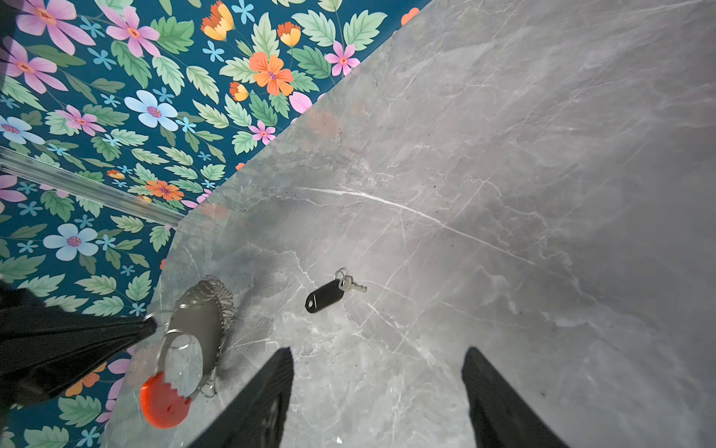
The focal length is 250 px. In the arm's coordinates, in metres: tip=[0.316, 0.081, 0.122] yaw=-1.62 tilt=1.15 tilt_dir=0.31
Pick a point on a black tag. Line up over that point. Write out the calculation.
Black tag: at (326, 294)
Spot straight below the gripper: (474, 369)
Offset right in the image ≈ -0.140 m
Offset up in the image ≈ 0.068 m
Image right, in the arm's axes = (cos(yaw), sin(yaw)) = (cos(-1.62), sin(-1.62)) = (-0.049, -0.999)
Image up, in the arm's axes = (-sin(yaw), cos(yaw)) = (0.999, -0.049)
Move = offset right * image right + offset up * image up = -0.140 * (-0.049, -0.999) + 0.068 * (0.999, -0.049) = (0.075, 0.137) m
Goal = tip + move = (0.316, 0.081) + (0.075, 0.137) = (0.391, 0.218) m
Distance to move = sqrt(0.075^2 + 0.137^2) = 0.156 m
Lined up already (within 0.02 m)? 0.156 >= 0.02, so no
